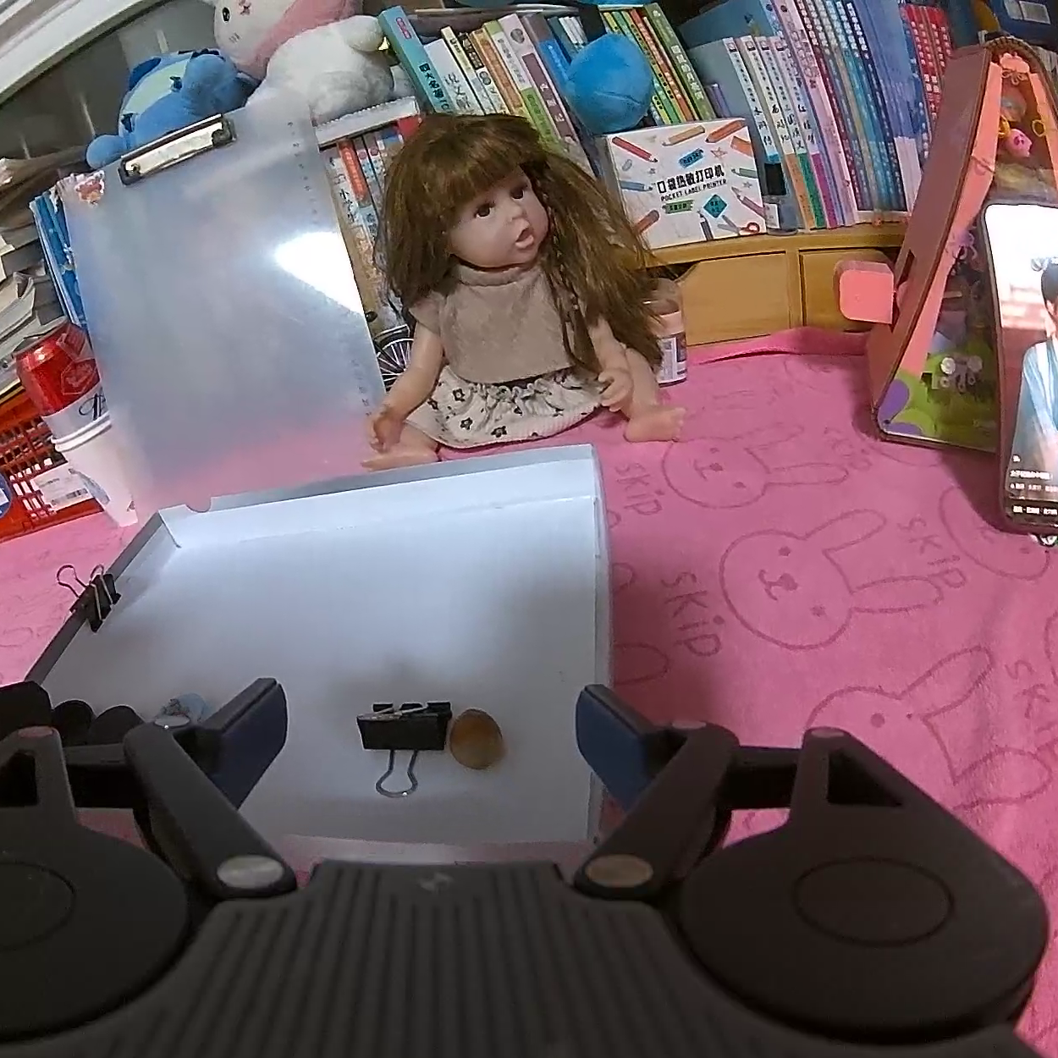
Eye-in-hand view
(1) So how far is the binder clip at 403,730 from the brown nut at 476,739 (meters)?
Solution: About 0.03 meters apart.
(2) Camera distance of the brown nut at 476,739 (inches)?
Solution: I'd estimate 9 inches.
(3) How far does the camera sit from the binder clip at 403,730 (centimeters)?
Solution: I'd estimate 24 centimeters.
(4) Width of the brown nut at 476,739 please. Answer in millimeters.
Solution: About 20 millimeters across.
